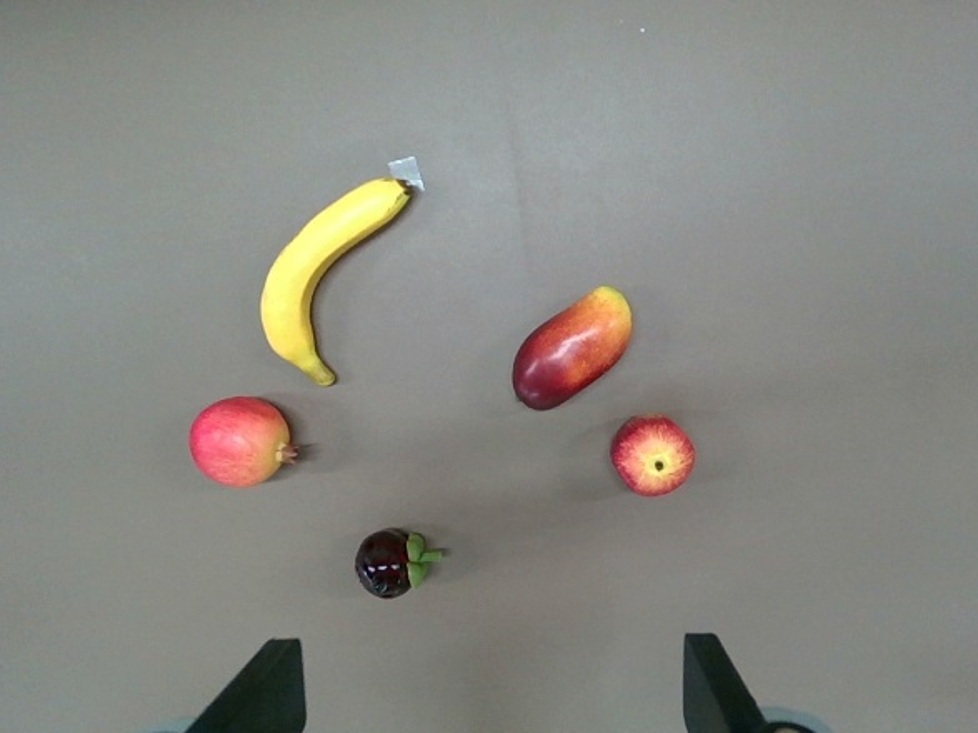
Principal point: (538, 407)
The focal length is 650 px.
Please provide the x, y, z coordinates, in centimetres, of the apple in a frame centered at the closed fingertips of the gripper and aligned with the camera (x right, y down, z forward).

[10.3, -2.2, 37.1]

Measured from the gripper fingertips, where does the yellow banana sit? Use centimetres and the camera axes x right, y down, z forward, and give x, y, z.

[-17.4, -17.3, 37.7]

